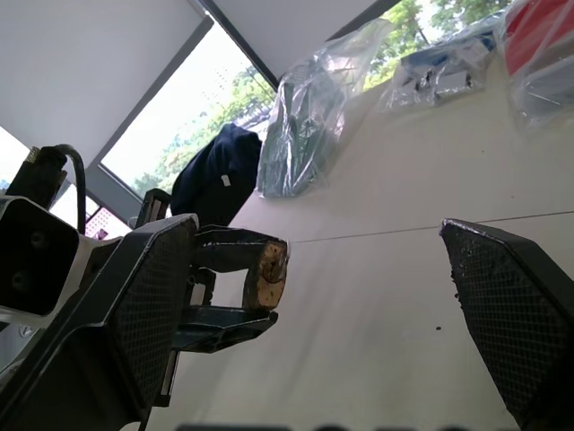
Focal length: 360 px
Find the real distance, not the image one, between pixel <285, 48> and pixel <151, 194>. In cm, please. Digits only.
81.4
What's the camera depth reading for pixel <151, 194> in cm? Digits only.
18.8
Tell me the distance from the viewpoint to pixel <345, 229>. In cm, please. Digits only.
38.6
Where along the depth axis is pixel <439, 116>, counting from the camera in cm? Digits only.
39.8
